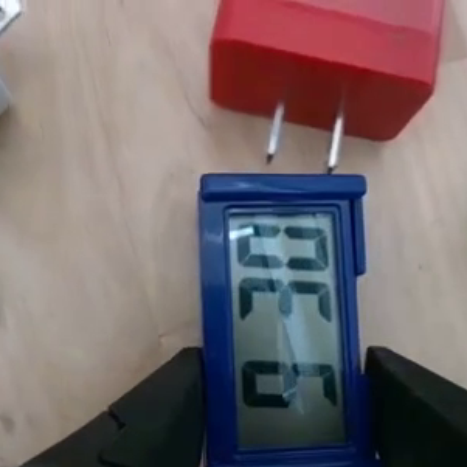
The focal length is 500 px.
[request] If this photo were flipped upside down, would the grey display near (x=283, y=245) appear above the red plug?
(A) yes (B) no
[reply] A
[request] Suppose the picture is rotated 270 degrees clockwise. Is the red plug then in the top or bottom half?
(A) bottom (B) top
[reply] B
